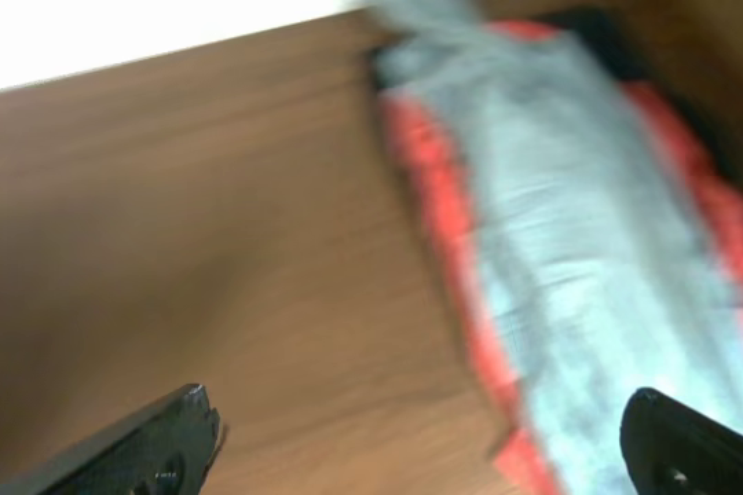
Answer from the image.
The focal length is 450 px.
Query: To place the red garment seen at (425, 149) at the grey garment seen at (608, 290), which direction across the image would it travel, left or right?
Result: right
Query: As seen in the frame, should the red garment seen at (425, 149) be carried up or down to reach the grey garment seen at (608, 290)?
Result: down
